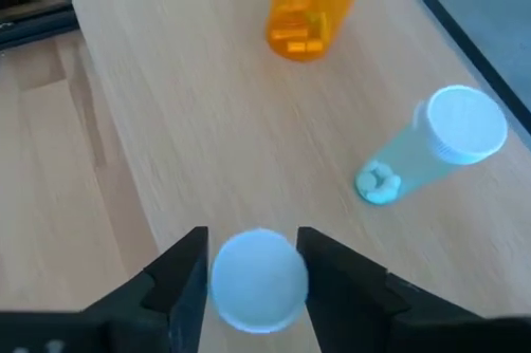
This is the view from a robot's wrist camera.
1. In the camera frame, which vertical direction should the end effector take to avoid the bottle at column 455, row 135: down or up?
Down.
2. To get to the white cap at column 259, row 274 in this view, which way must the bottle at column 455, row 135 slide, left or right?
Left.
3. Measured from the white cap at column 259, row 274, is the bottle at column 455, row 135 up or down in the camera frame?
Up.
